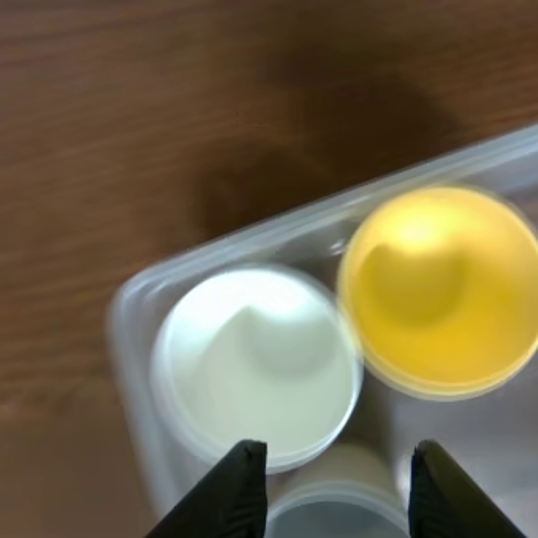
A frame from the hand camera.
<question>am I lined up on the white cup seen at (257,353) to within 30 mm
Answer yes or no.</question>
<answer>no</answer>
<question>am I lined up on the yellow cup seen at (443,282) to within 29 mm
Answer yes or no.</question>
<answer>no</answer>
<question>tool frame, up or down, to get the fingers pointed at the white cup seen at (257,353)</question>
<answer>Move the gripper down.</answer>
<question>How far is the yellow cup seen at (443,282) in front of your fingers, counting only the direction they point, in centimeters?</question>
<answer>I'd say 11.7 cm.</answer>
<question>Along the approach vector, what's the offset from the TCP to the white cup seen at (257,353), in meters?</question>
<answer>About 0.095 m.</answer>
